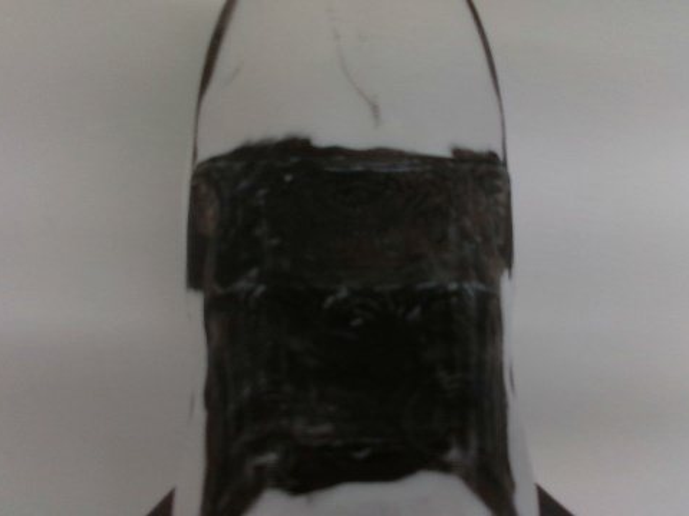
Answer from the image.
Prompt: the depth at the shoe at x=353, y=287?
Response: It's about 7.9 centimeters away.

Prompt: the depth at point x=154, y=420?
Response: It's about 14.4 centimeters away.

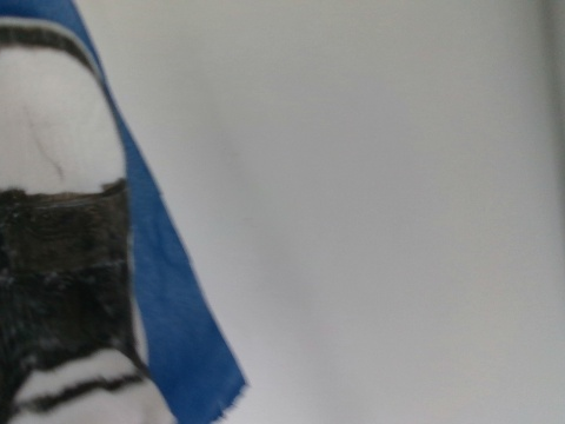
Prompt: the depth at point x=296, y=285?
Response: It's about 22.2 centimeters away.

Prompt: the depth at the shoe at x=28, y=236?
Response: It's about 11.0 centimeters away.

